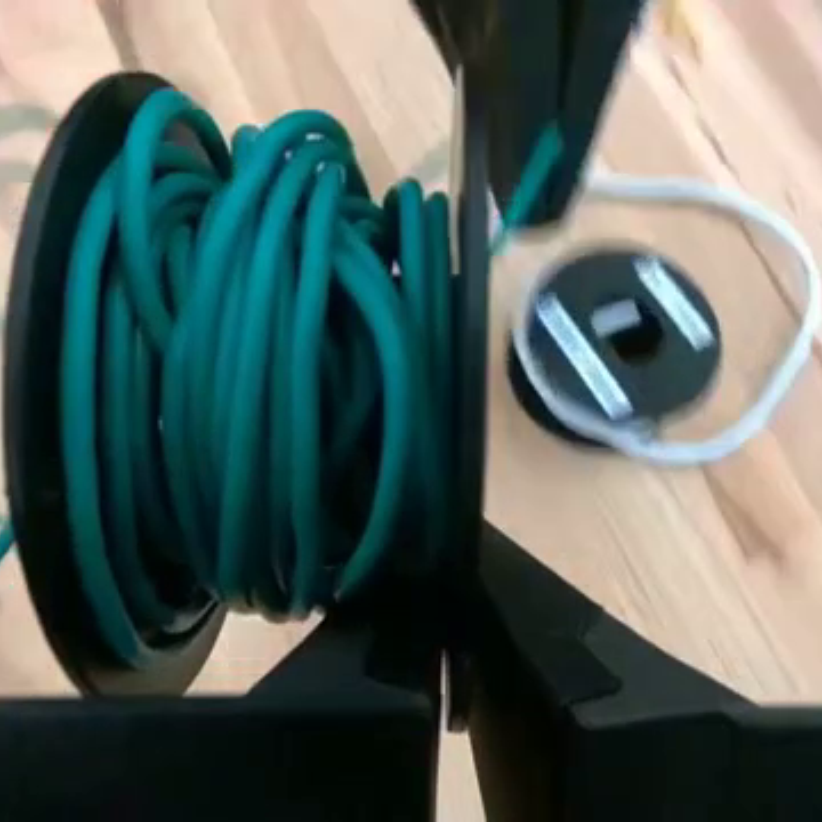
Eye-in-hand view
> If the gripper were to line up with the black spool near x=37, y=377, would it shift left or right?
It's left for the black spool near x=37, y=377.
